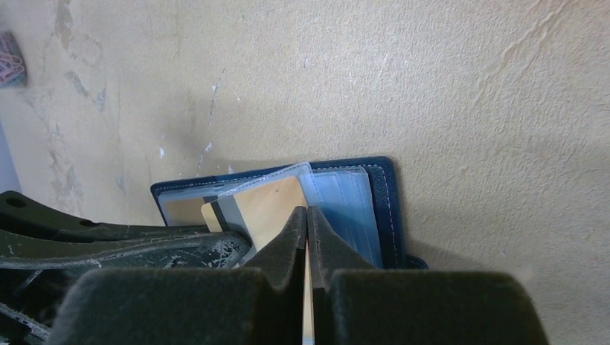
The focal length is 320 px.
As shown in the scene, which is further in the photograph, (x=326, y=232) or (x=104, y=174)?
(x=104, y=174)

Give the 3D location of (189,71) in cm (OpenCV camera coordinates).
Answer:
(-6.6, -5.8, 18.8)

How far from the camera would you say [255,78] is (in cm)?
15.9

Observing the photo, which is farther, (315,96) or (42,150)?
(42,150)

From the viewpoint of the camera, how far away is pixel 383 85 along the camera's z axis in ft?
0.400

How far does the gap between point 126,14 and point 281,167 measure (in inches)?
5.95

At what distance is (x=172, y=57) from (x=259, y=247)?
0.123m

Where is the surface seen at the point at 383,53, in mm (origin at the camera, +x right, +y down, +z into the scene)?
(29, -44, 119)

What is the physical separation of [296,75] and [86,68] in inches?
8.38

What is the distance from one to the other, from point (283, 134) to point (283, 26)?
0.158ft

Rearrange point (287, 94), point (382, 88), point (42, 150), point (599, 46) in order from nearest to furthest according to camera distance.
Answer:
point (599, 46), point (382, 88), point (287, 94), point (42, 150)

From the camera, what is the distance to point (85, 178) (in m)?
0.331

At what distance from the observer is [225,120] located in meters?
0.180

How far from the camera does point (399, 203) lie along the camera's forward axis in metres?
0.130

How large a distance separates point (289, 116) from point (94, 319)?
12.9 centimetres

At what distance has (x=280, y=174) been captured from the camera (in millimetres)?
153

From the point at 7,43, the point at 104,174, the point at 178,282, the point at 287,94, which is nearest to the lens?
the point at 178,282

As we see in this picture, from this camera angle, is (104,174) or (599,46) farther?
(104,174)

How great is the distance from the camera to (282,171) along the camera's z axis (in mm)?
153

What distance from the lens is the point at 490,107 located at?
103 millimetres

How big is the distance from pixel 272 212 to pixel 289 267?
78mm

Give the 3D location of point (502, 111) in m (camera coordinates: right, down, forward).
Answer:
(0.063, -0.020, 0.101)

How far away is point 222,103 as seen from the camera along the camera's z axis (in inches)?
6.98
